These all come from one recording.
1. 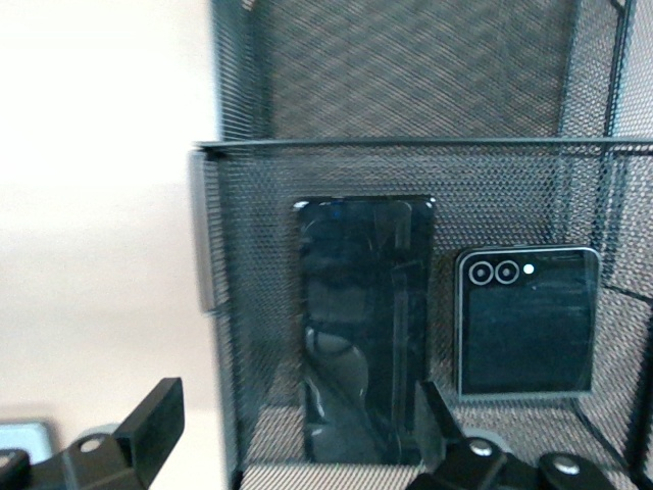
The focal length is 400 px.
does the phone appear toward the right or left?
right

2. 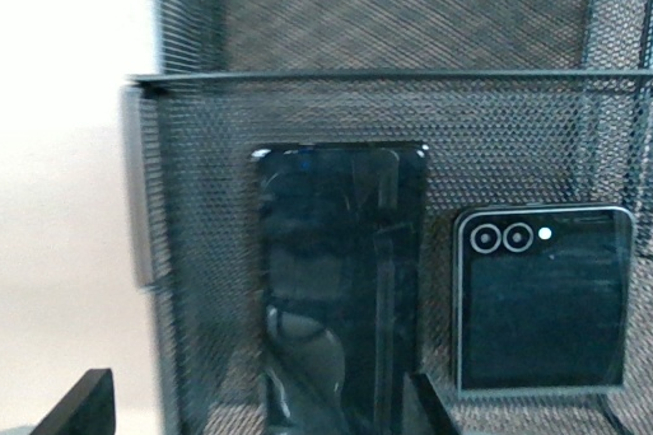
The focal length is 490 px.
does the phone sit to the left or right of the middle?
right

